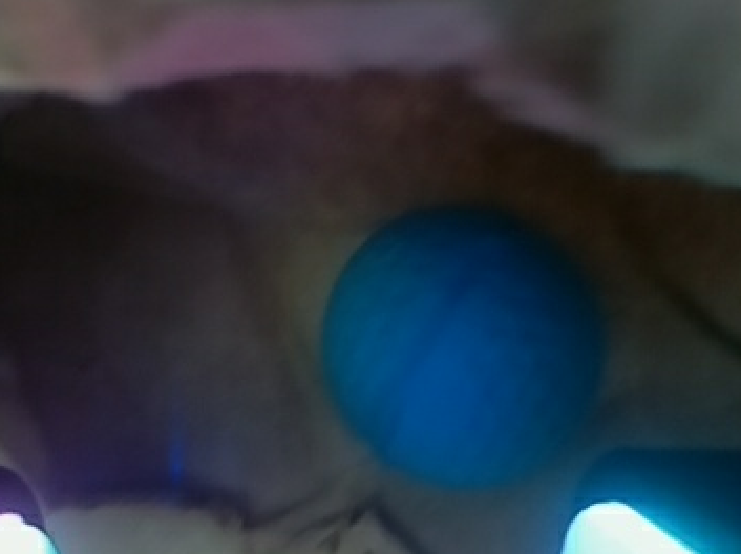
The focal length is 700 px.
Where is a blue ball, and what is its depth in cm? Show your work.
Position in the image: (467, 345)
Endpoints: (366, 441), (558, 249)
Span in pixels = √((558 - 366)² + (441 - 249)²) = 272 px
Physical span ≈ 3.7 cm
Distance = focal length · physical span / span in pixels = 700 · 3.7 / 272 = 9.5 cm
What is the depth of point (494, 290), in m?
0.090
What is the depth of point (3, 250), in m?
0.115
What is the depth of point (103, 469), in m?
0.112
